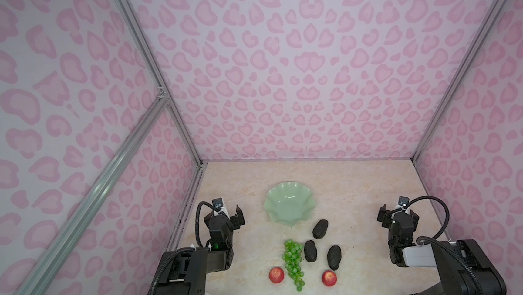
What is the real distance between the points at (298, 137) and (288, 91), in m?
0.246
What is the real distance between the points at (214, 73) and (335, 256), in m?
0.858
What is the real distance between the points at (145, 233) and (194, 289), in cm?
54.6
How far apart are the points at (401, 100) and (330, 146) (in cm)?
38.6
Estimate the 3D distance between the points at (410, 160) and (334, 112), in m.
0.529
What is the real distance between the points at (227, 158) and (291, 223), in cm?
59.1
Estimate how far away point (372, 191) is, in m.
1.101
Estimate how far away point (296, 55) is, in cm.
87.3
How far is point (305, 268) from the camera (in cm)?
86.1
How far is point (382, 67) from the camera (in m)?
0.900
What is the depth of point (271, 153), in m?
1.240
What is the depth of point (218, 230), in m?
0.693
